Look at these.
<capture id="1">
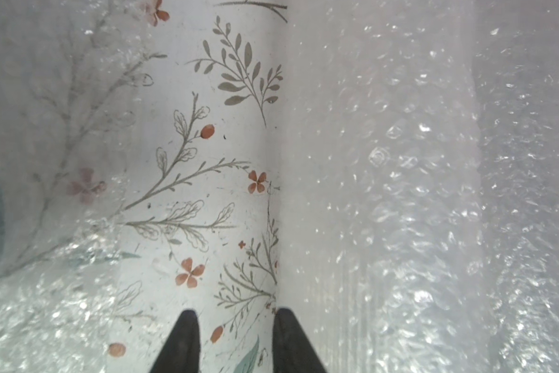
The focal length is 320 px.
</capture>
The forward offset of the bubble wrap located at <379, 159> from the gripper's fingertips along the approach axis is 38 mm.
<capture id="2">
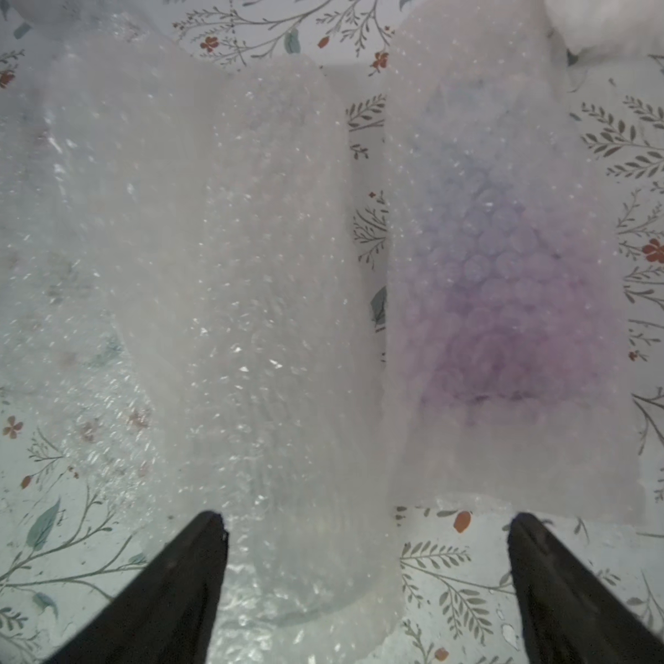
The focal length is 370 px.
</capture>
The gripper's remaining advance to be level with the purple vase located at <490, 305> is 54 mm.
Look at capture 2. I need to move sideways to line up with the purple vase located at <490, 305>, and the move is 41 mm to the right.
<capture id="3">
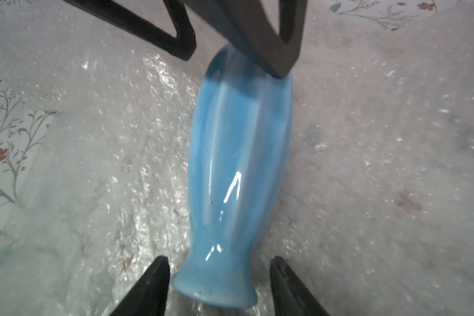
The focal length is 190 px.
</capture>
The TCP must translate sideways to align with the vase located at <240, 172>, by 9 mm to the right.
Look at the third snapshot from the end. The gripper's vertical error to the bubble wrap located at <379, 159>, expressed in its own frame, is 32 mm up.
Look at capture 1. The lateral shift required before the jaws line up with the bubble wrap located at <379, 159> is 50 mm to the right.
